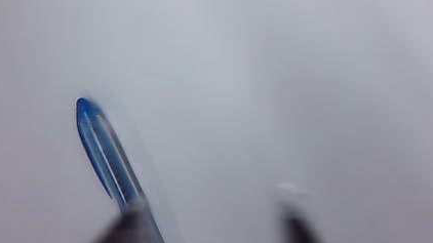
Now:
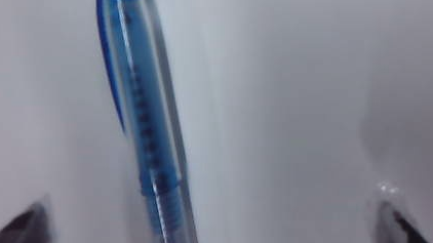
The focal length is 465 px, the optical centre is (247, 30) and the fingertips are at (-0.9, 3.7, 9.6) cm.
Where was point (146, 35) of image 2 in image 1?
[106, 135]
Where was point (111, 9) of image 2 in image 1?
[85, 128]
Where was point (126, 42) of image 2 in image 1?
[97, 140]
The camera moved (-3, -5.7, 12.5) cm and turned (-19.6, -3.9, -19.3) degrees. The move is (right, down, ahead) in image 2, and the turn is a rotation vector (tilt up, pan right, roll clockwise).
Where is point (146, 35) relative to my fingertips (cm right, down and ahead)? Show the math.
In image 1: (106, 135)
Lens distortion: small
Corrected for the turn = (106, 135) rotated by (19.6, 3.9, 19.3) degrees = (140, -70)
Disparity in y = -70 - 35 = -105 px
Pixels from centre = -70 - 30 = -100 px
Depth = (focal length * move down - pixels from centre * move ahead) / disparity = (465 * (-5.7) - (-100) * 12.5) / (-105) = (-2650.5 - (-1250)) / (-105) = -1400.5 / (-105) = 13.3 cm
Right of the camera = (x - centre x) * depth / focal length = (146 - 247) * 13.3 / 465 = -2.9 cm
Down from the camera = (y - centre y) * depth / focal length = (35 - 30) * 13.3 / 465 = 0.1 cm
From the fingertips = (right, down, depth) - fingertips = (-2.9, 0.1, 13.3) - (-0.9, 3.7, 9.6) = (-2.0, -3.6, 3.7) cm
Between the fingers? no
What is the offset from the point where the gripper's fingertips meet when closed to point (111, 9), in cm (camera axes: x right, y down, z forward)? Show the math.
In image 1: (85, 128)
Lens distortion: small
Corrected for the turn = (85, 128) rotated by (19.6, 3.9, 19.3) degrees = (122, -83)
Disparity in y = -83 - 9 = -92 px
Pixels from centre = -83 - 30 = -113 px
Depth = (focal length * move down - pixels from centre * move ahead) / disparity = (465 * (-5.7) - (-113) * 12.5) / (-92) = (-2650.5 - (-1412.5)) / (-92) = -1238 / (-92) = 13.5 cm
Right of the camera = (x - centre x) * depth / focal length = (111 - 247) * 13.5 / 465 = -3.9 cm
Down from the camera = (y - centre y) * depth / focal length = (9 - 30) * 13.5 / 465 = -0.6 cm
From the fingertips = (right, down, depth) - fingertips = (-3.9, -0.6, 13.5) - (-0.9, 3.7, 9.6) = (-3.0, -4.3, 3.9) cm
Between the fingers? no
